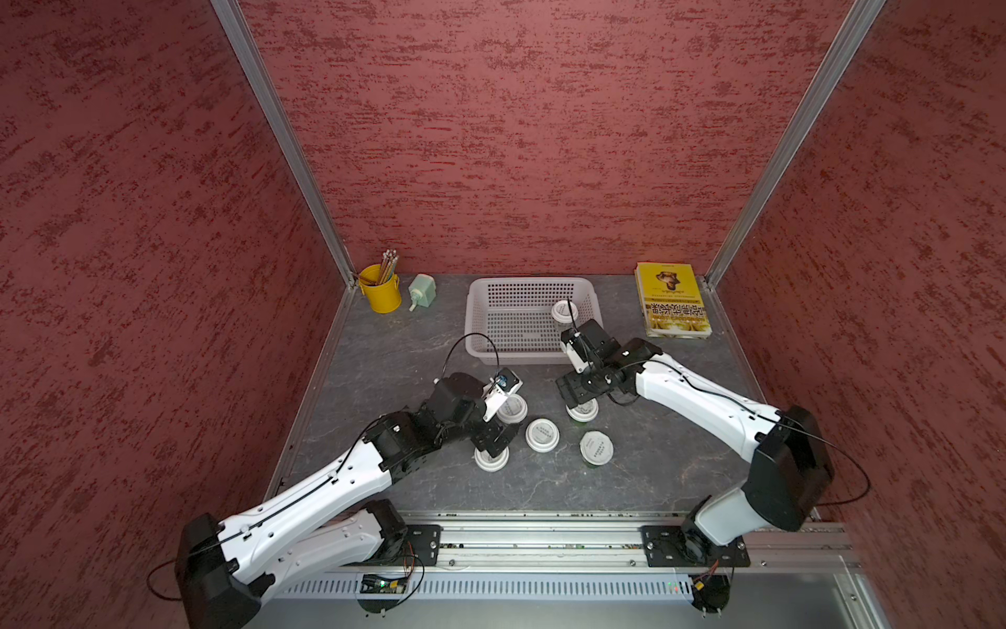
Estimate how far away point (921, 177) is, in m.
0.63
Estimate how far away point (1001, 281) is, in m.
0.53
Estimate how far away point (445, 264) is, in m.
1.24
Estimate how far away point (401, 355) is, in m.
1.04
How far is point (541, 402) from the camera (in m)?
0.96
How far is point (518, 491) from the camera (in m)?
0.82
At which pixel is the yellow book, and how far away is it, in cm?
(670, 296), 114.5 cm
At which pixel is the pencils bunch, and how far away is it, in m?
(389, 260), 1.036 m
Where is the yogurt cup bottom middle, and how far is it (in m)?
(542, 435), 0.837 m
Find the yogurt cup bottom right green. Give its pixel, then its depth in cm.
(596, 447), 82.2 cm
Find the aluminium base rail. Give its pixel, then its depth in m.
(785, 544), 0.776 m
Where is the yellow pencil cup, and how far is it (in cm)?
(384, 297), 110.1 cm
